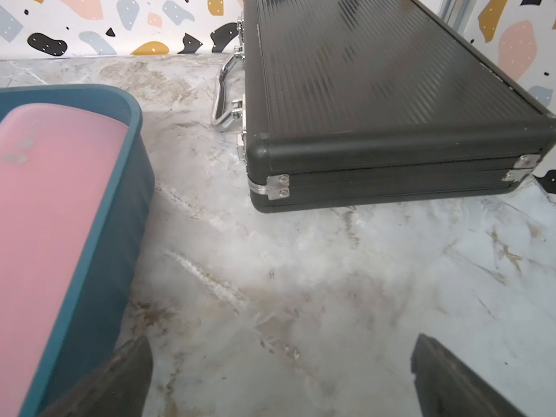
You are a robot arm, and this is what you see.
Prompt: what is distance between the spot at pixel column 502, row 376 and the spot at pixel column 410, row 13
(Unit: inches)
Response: About 11.8 inches.

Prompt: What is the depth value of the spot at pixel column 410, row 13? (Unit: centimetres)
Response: About 27.7 centimetres.

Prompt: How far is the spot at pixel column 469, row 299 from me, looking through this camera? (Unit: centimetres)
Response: About 17.5 centimetres.

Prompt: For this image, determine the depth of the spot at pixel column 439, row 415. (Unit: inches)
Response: About 3.4 inches.

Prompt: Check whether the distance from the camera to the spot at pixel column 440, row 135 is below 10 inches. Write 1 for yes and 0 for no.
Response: 1

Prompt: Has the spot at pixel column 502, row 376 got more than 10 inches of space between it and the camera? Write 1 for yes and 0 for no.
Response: 0

